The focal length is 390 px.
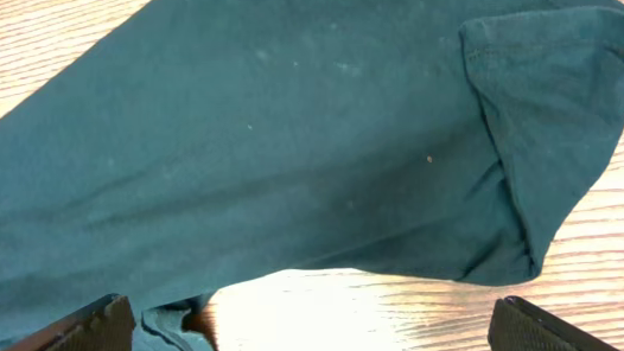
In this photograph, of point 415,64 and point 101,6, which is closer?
point 415,64

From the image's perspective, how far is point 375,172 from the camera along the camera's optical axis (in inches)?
9.41

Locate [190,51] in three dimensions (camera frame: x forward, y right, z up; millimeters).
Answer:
(253, -80, 82)

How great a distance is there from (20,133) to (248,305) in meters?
0.208

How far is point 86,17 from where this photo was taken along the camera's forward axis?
0.264m

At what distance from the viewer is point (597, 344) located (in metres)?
0.067

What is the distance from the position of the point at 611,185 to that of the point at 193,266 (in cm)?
26.2

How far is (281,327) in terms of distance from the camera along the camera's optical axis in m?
0.256

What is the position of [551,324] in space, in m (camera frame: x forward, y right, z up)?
(0.075, 0.047, -0.029)

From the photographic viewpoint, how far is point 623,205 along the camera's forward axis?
0.218m

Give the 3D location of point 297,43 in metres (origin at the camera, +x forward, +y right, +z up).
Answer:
(0.241, -0.009, 0.083)

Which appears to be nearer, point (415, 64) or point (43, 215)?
point (415, 64)

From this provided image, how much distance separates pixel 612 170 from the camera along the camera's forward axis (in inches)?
8.56

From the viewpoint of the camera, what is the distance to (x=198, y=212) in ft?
0.853

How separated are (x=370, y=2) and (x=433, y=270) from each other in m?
0.168

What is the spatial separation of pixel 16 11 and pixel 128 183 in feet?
0.489

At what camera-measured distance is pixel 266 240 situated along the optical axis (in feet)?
0.832

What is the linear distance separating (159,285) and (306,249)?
10.9cm

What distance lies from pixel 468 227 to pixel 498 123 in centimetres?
6.4

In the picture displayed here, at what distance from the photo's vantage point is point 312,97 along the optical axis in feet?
0.794

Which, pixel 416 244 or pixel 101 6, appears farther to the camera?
pixel 101 6
